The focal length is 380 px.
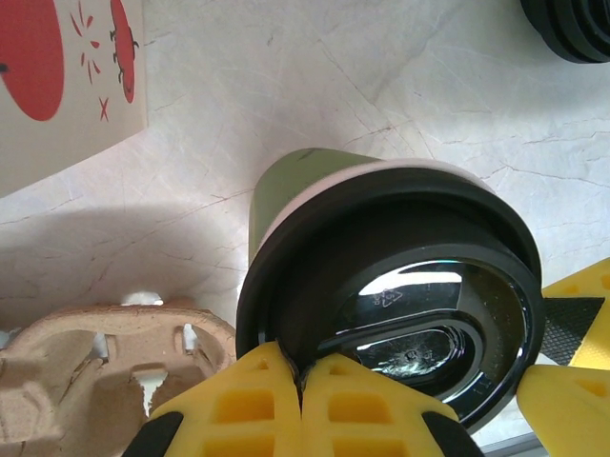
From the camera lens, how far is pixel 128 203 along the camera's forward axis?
0.623 feet

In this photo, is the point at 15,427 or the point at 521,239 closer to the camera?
the point at 521,239

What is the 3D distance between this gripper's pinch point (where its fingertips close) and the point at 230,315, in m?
0.139

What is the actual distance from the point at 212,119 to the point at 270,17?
54 millimetres

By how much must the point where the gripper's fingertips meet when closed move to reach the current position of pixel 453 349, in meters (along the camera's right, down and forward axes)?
(0.041, -0.003, 0.007)

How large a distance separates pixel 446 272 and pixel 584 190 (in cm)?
22.4

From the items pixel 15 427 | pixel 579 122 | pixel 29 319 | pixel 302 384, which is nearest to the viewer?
pixel 302 384

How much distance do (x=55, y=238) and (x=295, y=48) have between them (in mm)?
153

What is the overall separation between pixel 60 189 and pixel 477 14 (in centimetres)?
22.8

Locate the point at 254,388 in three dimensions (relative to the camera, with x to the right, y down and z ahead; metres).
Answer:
(-0.009, 0.031, 0.072)

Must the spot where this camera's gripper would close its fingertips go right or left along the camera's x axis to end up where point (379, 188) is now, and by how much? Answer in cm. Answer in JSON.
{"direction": "right", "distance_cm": 1.7}

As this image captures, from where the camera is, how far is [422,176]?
86 millimetres

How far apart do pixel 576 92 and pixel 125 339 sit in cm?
29.9

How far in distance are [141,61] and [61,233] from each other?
0.095m

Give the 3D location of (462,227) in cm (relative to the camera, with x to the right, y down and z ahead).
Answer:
(3.7, -0.1, 8.5)

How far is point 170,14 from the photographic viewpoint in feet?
0.540

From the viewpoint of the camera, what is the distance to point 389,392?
70mm

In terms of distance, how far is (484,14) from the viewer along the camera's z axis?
0.191 metres

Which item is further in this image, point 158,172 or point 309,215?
point 158,172

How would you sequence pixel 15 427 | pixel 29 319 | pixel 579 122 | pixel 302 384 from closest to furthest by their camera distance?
pixel 302 384 < pixel 15 427 < pixel 29 319 < pixel 579 122

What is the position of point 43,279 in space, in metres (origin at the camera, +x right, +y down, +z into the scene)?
(-0.135, 0.026, 0.195)

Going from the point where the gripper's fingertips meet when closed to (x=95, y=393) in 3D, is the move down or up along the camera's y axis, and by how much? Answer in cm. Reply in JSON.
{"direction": "down", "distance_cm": 6.0}

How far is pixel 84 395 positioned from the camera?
20.4cm

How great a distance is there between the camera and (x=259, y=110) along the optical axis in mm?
187

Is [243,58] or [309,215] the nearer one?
[309,215]

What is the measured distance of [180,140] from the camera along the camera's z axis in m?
0.184

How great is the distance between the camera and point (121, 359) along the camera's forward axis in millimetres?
217
